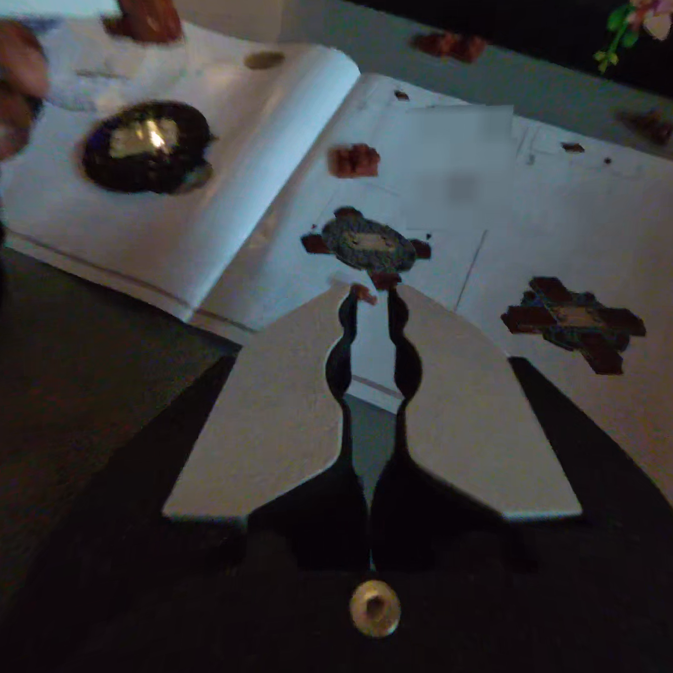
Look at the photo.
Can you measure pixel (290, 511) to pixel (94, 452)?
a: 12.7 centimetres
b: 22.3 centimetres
a
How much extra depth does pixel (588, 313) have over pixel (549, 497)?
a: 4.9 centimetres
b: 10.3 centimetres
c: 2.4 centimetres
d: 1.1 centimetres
b
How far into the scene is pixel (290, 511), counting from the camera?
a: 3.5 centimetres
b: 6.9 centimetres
b
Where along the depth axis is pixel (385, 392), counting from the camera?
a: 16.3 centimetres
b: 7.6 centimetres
a
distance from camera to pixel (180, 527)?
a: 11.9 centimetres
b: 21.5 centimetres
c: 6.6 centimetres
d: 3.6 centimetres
c
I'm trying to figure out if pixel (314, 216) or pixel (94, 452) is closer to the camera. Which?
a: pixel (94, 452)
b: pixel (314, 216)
a
